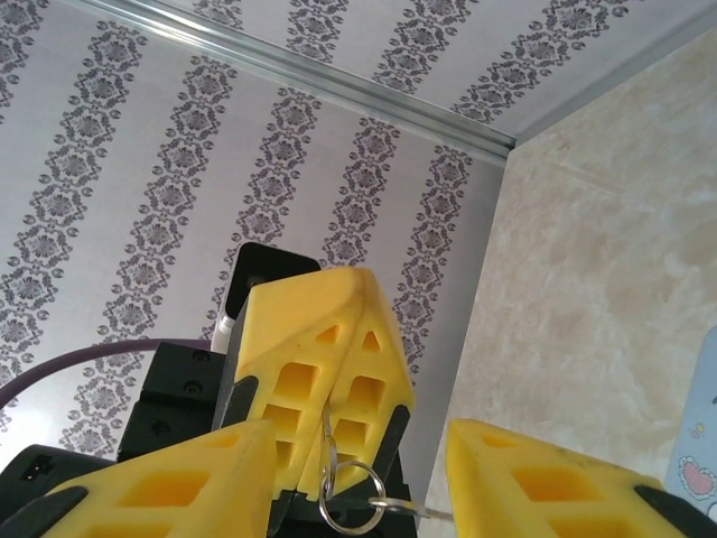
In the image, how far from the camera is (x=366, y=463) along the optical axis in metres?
0.126

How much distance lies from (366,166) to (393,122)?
8.6 cm

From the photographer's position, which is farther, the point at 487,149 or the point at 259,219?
the point at 487,149

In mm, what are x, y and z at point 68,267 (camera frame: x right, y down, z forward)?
(-402, -9, 606)

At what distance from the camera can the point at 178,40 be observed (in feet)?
2.133

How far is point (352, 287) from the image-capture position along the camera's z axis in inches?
4.47

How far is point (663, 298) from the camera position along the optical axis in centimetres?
34.3

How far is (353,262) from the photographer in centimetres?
69.1

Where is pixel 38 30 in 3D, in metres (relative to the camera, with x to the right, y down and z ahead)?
(-0.449, -0.341, 0.612)

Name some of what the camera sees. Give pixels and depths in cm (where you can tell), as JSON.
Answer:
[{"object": "metal ring", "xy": [355, 500]}, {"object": "key", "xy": [327, 430], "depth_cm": 11.6}]

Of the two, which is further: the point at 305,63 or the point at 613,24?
the point at 305,63

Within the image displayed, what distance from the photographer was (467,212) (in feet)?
2.404

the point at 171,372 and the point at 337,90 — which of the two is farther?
the point at 337,90

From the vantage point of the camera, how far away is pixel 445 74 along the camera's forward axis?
0.614 metres

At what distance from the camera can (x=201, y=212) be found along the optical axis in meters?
0.647

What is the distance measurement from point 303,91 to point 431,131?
0.707 feet

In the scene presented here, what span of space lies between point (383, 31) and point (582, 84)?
26.1 cm

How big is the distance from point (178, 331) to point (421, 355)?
1.211 ft
